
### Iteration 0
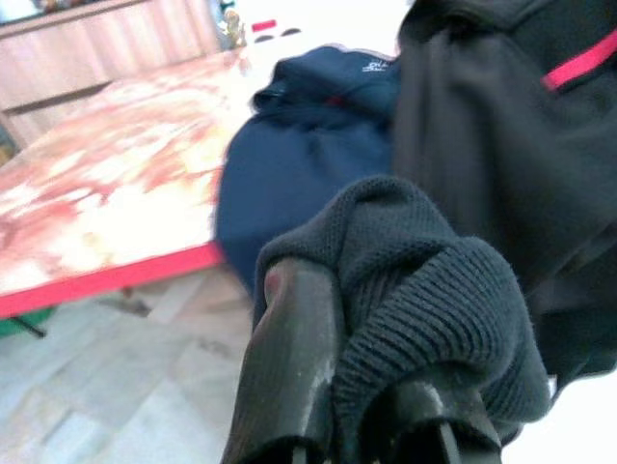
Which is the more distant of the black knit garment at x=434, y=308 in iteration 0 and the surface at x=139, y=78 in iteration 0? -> The surface at x=139, y=78 in iteration 0.
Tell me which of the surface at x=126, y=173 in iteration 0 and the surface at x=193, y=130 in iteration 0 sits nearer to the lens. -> The surface at x=126, y=173 in iteration 0.

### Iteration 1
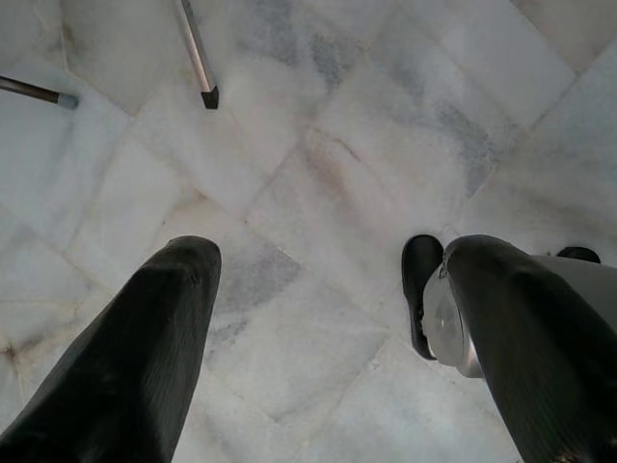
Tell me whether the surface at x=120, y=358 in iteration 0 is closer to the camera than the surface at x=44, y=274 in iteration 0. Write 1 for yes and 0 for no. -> 0
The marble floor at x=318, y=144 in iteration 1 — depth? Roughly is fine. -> 0.64 metres.
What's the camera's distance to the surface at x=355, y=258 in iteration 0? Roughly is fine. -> 0.08 metres.
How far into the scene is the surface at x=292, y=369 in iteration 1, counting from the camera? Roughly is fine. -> 0.65 metres.
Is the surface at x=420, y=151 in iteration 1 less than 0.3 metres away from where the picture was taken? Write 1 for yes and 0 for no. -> 0
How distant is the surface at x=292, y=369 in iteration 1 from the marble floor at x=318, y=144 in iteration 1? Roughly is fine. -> 0.37 metres.
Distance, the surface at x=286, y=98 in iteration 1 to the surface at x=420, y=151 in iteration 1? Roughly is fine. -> 0.24 metres.
